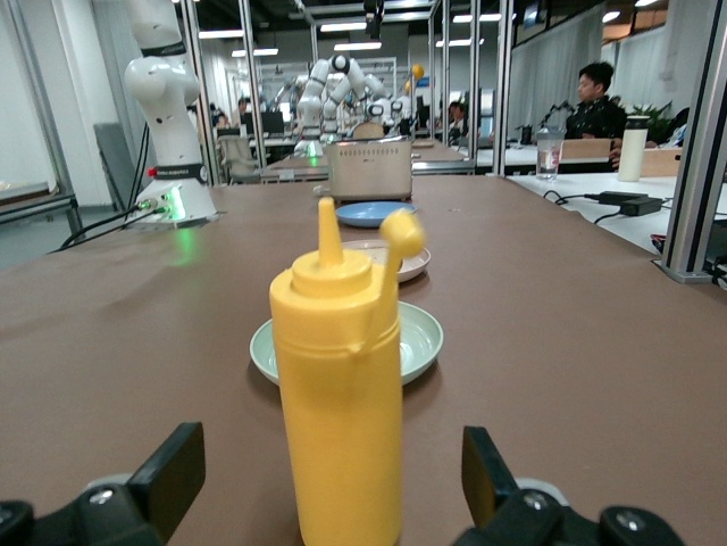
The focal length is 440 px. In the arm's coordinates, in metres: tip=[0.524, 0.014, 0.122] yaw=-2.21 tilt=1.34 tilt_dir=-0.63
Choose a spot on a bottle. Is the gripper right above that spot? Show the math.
Bottle: pixel (334, 304)
Where the gripper would land: below the image
Offset right in the image ≈ 0.001 m
Offset up in the image ≈ 0.034 m
Image right, in the arm's axes = (cos(yaw), sin(yaw)) = (cos(-2.21), sin(-2.21)) = (-0.597, -0.803)
Image up, in the arm's axes = (-sin(yaw), cos(yaw)) = (0.803, -0.597)
Move = offset right · image right + offset up · image up = 0.001 · (-0.597, -0.803) + 0.034 · (0.803, -0.597) = (0.027, -0.021) m
New position = tip + move = (0.524, 0.014) + (0.027, -0.021) = (0.551, -0.007) m
Distance to move = √(0.027² + (-0.021)²) = 0.034 m
Lined up (within 0.02 m)? 0.034 ≥ 0.02, so no
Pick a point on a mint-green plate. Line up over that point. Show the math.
Mint-green plate: pixel (423, 336)
Where the gripper would land: below the image
Offset right in the image ≈ 0.071 m
Offset up in the image ≈ 0.290 m
Image right, in the arm's axes = (cos(yaw), sin(yaw)) = (cos(-2.21), sin(-2.21)) = (-0.597, -0.803)
Image up, in the arm's axes = (-sin(yaw), cos(yaw)) = (0.803, -0.597)
Move = offset right · image right + offset up · image up = 0.071 · (-0.597, -0.803) + 0.290 · (0.803, -0.597) = (0.190, -0.230) m
New position = tip + move = (0.524, 0.014) + (0.190, -0.230) = (0.714, -0.216) m
Distance to move = √(0.190² + (-0.230)²) = 0.298 m
Lined up before moving (within 0.02 m)? 0.298 ≥ 0.02, so no
